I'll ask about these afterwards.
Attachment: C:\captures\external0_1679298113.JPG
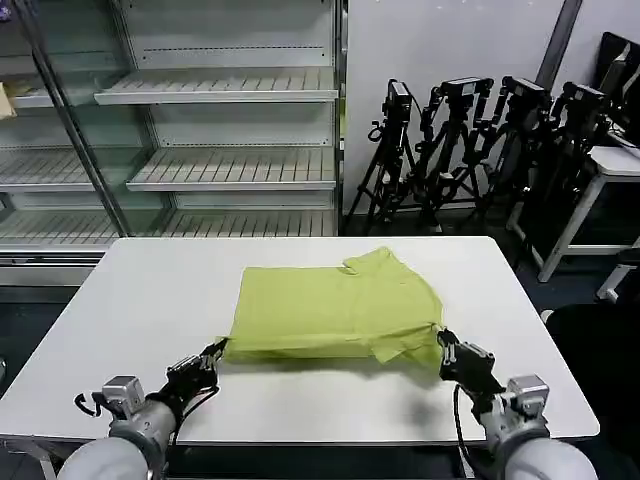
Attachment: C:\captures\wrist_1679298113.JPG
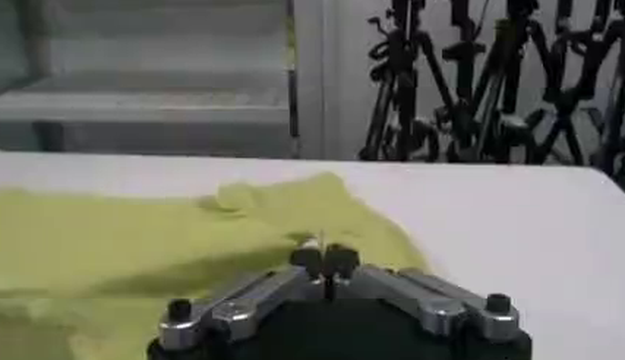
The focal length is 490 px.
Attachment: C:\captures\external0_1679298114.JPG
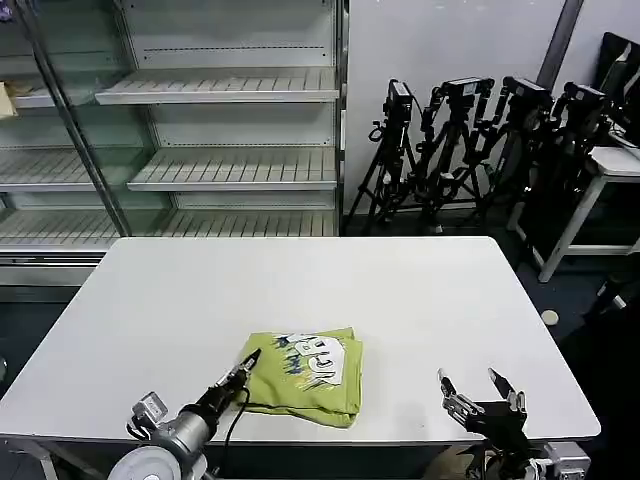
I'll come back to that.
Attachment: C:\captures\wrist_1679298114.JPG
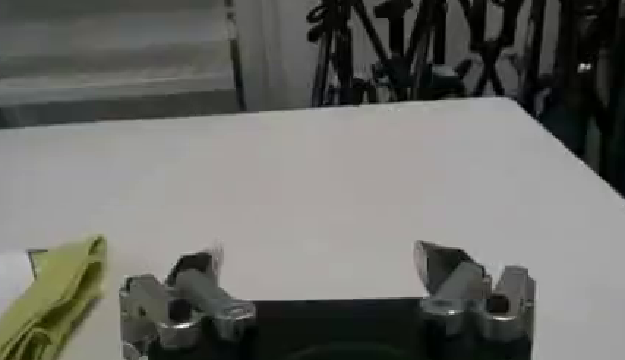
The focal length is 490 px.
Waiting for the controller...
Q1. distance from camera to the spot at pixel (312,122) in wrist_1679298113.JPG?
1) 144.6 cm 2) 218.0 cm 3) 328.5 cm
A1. 1

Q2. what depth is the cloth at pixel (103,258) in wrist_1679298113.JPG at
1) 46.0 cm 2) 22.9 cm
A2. 1

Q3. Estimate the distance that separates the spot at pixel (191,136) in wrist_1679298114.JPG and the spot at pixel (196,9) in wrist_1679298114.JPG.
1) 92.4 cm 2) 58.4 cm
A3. 1

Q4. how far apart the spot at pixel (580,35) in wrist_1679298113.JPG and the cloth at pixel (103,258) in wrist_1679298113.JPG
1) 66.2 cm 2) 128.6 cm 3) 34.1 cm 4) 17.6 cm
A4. 2

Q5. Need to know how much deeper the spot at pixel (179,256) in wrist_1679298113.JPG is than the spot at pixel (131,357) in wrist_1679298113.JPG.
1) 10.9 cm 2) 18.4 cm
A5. 1

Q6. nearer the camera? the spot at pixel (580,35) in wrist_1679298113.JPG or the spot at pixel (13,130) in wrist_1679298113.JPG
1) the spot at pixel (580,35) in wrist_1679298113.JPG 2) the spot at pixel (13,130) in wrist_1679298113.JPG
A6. 1

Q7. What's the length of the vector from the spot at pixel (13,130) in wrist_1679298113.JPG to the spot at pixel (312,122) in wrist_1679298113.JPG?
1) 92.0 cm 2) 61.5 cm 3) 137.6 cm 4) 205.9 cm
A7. 1

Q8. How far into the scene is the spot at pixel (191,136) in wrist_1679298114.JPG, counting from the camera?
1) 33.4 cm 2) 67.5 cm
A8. 2

